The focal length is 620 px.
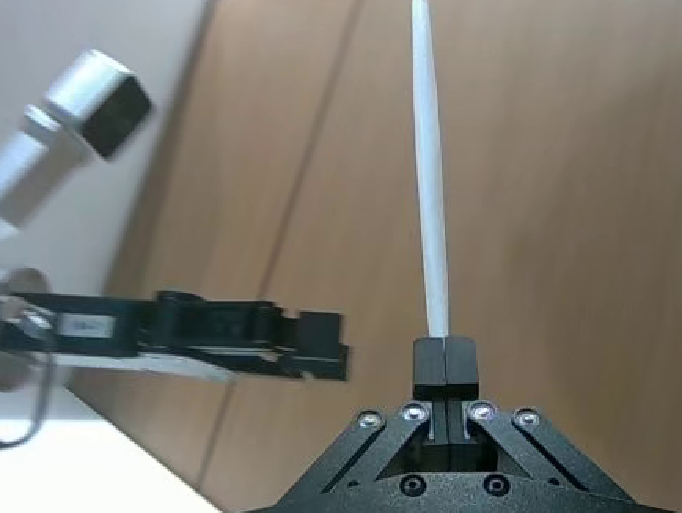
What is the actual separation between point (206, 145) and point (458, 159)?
1.184ft

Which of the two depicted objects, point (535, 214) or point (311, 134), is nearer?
point (535, 214)

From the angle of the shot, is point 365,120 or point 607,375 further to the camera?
point 365,120

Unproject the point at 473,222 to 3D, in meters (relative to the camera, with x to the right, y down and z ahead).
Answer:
(0.113, -0.029, 0.515)

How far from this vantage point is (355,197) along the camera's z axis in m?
0.607

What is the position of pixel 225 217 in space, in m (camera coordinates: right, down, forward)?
(-0.132, -0.046, 0.731)

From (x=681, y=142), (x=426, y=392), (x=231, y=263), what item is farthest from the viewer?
(x=231, y=263)

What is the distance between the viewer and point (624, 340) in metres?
0.424

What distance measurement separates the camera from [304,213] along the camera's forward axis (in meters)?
0.651

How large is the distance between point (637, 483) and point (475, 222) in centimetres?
22.9

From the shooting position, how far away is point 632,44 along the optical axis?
0.438 metres

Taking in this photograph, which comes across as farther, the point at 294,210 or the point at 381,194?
the point at 294,210

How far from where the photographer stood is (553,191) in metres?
0.470

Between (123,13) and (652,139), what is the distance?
60.9 centimetres

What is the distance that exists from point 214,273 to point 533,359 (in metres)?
0.399

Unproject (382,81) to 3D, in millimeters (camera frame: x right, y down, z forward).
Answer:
(41, -173, 598)

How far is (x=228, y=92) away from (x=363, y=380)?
39.1 cm

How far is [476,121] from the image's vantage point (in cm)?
52.4

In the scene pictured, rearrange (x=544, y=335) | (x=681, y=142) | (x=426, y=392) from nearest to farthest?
(x=426, y=392) < (x=681, y=142) < (x=544, y=335)

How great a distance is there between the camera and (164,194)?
813 mm

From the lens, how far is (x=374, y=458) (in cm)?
14.1

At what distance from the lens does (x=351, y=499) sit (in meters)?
0.118

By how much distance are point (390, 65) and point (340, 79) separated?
64 millimetres
